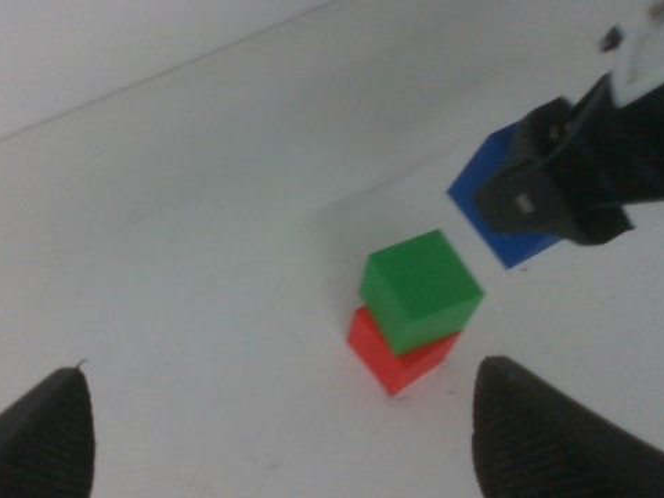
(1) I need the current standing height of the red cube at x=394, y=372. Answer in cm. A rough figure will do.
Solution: 5 cm
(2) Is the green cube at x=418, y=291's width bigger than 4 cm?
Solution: yes
